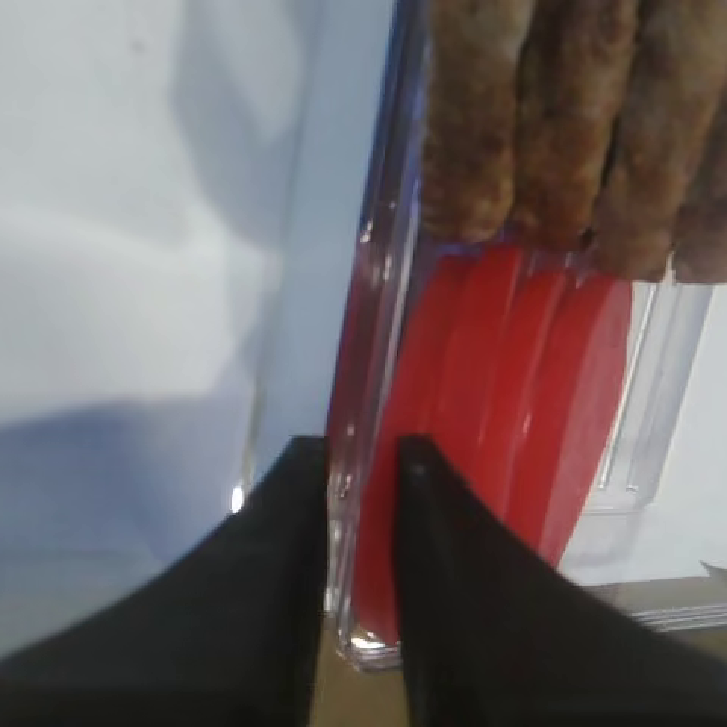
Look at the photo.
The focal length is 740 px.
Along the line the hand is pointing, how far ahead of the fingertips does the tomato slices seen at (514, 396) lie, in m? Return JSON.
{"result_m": 0.017}

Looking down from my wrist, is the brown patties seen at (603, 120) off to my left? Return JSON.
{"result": false}

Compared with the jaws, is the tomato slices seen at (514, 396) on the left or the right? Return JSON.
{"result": "right"}

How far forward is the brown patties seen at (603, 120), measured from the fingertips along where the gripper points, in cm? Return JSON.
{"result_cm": 1.4}

